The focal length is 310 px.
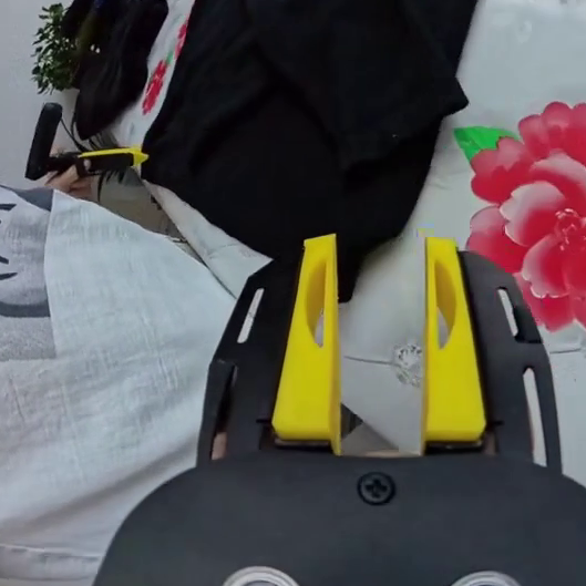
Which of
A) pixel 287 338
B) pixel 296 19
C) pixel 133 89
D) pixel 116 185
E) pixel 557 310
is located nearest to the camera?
pixel 287 338

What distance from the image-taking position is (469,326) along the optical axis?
7.3 centimetres

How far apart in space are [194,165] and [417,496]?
351mm

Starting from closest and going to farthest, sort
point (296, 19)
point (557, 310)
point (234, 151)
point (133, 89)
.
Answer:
1. point (557, 310)
2. point (296, 19)
3. point (234, 151)
4. point (133, 89)

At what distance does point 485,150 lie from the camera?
132mm

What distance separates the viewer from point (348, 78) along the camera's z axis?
6.96 inches

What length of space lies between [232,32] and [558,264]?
38.3 cm

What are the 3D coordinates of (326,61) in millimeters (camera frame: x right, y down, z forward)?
(17, -167, 186)

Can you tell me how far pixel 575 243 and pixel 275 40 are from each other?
10.64 inches

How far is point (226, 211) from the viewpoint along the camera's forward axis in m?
0.29

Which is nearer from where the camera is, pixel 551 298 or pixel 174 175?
pixel 551 298

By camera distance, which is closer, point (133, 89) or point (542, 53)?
point (542, 53)

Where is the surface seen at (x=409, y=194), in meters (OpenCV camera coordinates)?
(0.067, -0.057, 0.166)

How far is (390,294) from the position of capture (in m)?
0.18

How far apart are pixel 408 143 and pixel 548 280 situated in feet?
0.36

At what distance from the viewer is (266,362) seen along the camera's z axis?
79mm

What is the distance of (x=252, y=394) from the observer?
7.4 centimetres

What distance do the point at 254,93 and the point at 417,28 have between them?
15.8cm

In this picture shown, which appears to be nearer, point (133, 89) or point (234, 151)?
point (234, 151)

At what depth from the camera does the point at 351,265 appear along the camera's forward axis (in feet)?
0.64

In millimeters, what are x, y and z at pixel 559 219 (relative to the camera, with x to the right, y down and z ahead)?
(127, -32, 110)

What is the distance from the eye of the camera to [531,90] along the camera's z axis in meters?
0.11

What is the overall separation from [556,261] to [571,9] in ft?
0.50
